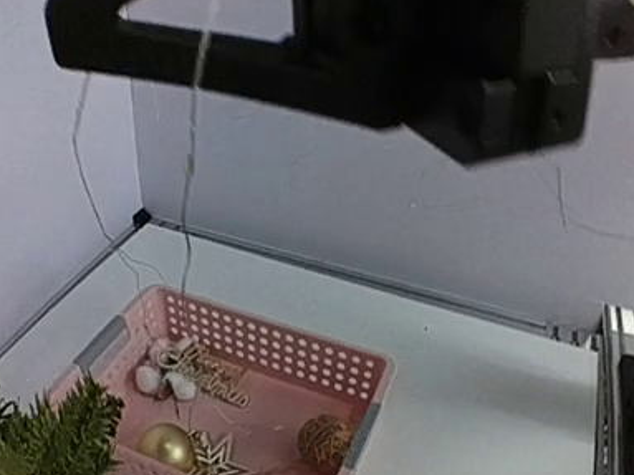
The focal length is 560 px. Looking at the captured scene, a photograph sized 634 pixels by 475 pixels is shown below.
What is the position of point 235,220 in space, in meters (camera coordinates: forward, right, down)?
(0.875, -0.126, -0.026)

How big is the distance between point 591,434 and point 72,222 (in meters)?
0.737

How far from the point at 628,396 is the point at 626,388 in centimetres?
1.7

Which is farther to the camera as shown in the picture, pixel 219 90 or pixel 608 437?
pixel 608 437

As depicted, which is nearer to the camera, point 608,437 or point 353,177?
point 608,437

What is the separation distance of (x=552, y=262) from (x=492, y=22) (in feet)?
2.253

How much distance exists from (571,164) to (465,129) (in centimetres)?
60.8

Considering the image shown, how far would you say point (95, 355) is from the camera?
1.780ft

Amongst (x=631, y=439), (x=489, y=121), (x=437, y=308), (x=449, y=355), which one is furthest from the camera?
(x=437, y=308)

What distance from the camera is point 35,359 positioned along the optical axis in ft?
2.064

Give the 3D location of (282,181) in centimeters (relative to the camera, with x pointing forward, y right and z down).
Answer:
(80.6, -5.0, -8.0)

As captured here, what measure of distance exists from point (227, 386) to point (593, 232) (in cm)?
49.7

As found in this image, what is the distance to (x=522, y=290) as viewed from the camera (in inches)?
29.86

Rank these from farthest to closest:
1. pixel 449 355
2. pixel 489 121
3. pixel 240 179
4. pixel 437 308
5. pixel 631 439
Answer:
pixel 240 179 → pixel 437 308 → pixel 449 355 → pixel 631 439 → pixel 489 121

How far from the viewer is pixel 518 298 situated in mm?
769

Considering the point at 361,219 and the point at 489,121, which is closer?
the point at 489,121

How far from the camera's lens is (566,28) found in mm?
95

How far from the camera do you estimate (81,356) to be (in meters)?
0.530

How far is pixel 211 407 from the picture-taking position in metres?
0.589

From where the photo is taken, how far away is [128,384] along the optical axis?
0.604 metres

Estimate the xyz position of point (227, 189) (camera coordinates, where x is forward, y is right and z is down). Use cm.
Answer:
(84.7, -13.5, -7.3)

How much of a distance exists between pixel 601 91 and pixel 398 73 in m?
0.574

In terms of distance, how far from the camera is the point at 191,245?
2.762ft
